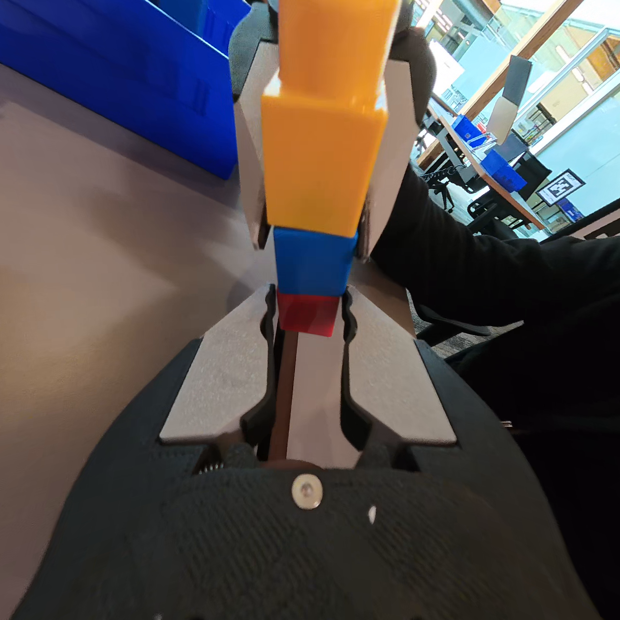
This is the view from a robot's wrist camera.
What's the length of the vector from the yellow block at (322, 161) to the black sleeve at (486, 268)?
Approx. 14.4 inches
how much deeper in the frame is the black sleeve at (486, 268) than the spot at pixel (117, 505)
Approx. 11.9 inches
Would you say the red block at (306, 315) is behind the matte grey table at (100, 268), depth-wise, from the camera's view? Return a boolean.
False
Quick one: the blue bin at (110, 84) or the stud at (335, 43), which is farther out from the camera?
The blue bin
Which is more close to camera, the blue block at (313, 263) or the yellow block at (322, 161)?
The yellow block
